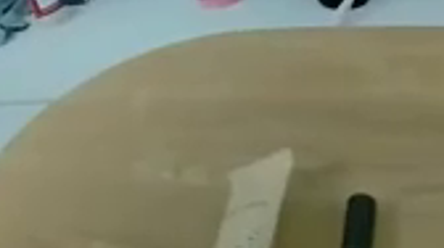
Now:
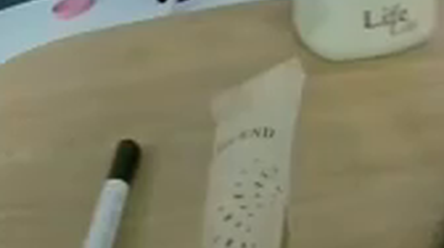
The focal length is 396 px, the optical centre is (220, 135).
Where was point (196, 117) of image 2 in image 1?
[438, 174]
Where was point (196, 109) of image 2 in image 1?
[436, 162]
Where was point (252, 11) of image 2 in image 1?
out of view
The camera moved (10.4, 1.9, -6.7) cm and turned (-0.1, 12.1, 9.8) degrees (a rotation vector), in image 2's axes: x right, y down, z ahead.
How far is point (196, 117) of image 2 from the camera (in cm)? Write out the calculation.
Match in image 1: (438, 174)
Lens distortion: too large to triangulate
Estimated depth ≈ 31.6 cm
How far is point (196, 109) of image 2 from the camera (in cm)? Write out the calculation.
Match in image 1: (436, 162)
Lens distortion: too large to triangulate
Estimated depth ≈ 32.4 cm
